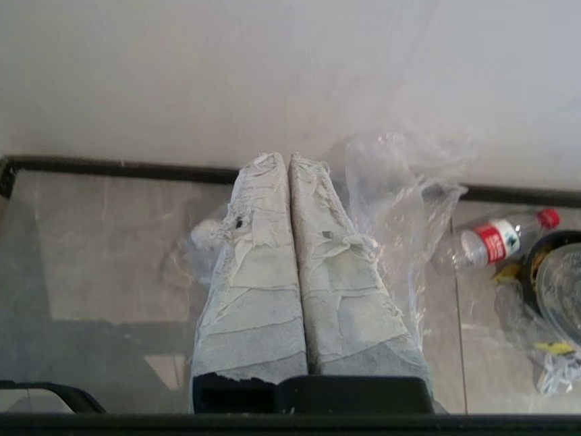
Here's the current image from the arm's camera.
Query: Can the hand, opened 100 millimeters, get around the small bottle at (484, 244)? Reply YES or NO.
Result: YES
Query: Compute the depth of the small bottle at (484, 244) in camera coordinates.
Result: 682 millimeters
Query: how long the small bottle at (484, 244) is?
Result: 210 millimeters
